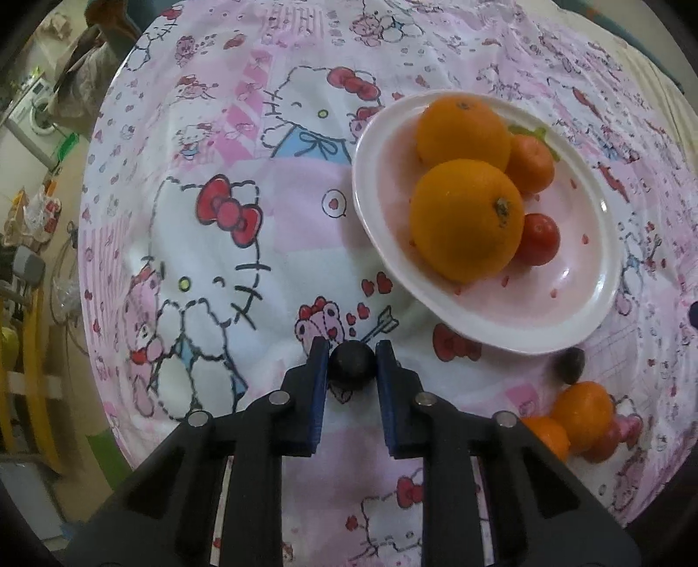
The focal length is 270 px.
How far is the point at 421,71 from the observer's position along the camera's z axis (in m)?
0.182

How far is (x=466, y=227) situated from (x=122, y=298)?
194 mm

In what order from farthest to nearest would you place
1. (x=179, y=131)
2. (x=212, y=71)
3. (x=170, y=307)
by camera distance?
(x=212, y=71) > (x=179, y=131) > (x=170, y=307)

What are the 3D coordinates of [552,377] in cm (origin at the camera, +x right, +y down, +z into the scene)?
(12.0, 5.8, 11.8)

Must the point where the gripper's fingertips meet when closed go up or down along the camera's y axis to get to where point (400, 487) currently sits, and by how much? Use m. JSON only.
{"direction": "down", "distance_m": 0.067}

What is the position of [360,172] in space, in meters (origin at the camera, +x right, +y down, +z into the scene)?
(0.005, -0.058, 0.137)

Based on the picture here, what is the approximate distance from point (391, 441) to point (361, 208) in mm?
102

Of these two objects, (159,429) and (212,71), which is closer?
(159,429)

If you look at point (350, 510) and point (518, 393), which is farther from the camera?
point (518, 393)

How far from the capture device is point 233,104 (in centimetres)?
16.2

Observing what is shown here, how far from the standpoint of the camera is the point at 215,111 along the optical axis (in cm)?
15.5

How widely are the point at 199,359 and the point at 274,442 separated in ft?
0.237

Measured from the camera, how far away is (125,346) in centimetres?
11.2

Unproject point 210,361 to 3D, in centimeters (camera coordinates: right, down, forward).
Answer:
(-6.7, 3.9, 11.3)

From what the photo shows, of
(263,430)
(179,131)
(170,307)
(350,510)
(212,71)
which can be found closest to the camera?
(263,430)

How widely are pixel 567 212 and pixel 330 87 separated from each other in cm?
21.3

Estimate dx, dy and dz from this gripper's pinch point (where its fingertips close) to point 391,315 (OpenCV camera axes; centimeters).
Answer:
(2.1, -1.7, 0.3)

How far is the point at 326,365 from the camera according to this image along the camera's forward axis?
0.341ft

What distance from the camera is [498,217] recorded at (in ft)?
0.324

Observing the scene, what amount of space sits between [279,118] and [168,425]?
208 millimetres

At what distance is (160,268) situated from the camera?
0.119 m

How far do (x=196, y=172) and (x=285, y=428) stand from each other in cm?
14.6

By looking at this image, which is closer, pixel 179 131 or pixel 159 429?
pixel 159 429

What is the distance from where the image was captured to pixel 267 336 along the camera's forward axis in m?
0.124

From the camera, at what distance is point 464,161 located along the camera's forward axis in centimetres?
11.0

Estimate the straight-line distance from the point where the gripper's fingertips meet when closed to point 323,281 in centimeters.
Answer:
3.6

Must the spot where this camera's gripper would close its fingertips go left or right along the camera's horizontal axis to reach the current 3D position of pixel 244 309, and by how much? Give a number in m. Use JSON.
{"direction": "left", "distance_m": 0.051}
